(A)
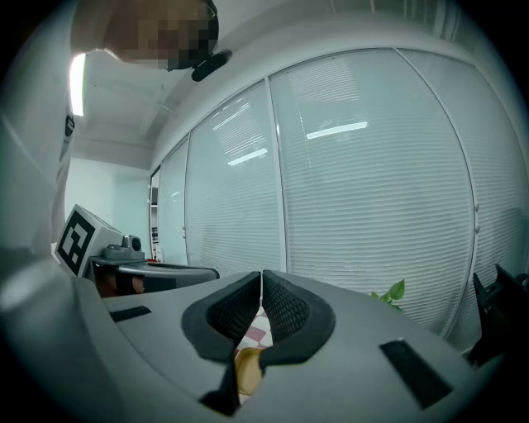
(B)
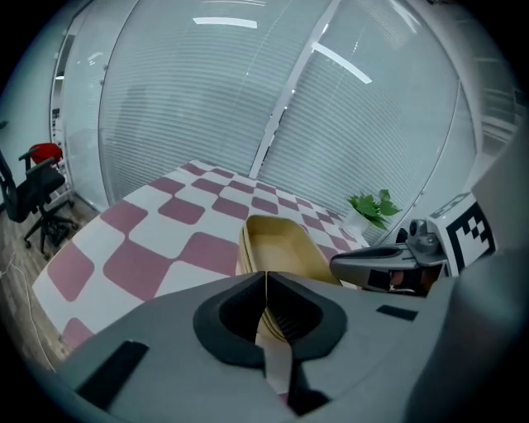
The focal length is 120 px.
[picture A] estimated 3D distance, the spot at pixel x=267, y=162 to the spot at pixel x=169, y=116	2755 mm
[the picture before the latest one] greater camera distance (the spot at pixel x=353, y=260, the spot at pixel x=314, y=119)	the spot at pixel x=314, y=119
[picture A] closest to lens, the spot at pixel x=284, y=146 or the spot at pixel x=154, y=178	the spot at pixel x=284, y=146
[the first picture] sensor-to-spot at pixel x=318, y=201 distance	580 mm
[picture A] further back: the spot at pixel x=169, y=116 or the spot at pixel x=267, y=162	the spot at pixel x=169, y=116
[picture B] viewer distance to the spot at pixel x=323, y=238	340 mm
